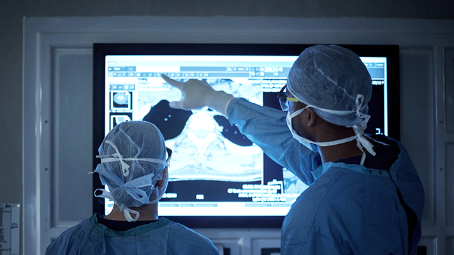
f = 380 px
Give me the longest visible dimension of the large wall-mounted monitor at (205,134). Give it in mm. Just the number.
1119
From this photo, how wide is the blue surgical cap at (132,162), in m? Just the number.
0.166
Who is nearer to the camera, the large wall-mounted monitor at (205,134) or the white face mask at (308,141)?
white face mask
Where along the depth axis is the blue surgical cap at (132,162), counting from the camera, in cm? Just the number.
93.8
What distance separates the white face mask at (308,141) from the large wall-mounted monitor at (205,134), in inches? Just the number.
19.9
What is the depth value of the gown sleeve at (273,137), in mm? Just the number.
1162
